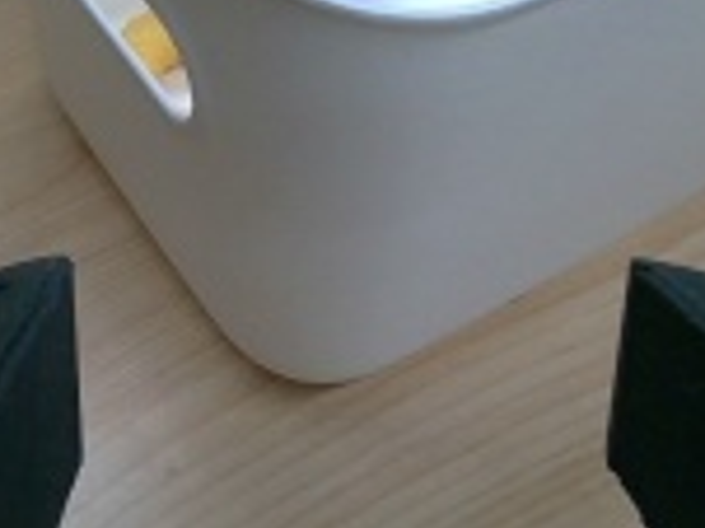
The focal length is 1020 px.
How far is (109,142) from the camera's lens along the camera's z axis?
0.285 metres

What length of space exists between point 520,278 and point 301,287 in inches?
3.24

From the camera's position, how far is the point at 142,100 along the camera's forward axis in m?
0.239

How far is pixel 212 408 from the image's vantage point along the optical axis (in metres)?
0.280

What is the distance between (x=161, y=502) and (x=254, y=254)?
0.077 metres

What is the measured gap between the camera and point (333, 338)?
25.7cm

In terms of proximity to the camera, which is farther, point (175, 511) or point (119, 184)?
point (119, 184)

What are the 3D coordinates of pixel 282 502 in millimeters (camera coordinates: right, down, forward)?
(-19, 63, 269)

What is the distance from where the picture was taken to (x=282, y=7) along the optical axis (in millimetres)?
165

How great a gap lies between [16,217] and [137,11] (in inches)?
3.52

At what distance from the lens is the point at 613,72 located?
0.697 ft

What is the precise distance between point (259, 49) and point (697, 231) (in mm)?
210

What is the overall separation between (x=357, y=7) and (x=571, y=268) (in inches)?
7.23

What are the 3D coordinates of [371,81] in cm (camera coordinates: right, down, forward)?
(0.3, -3.1, 17.4)

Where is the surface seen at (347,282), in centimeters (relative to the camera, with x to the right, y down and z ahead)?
(-0.2, 0.4, 23.3)

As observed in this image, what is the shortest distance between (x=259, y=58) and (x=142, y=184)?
10.7cm

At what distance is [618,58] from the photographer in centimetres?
20.8

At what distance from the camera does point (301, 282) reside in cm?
23.5

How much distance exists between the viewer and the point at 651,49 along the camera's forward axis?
0.214m
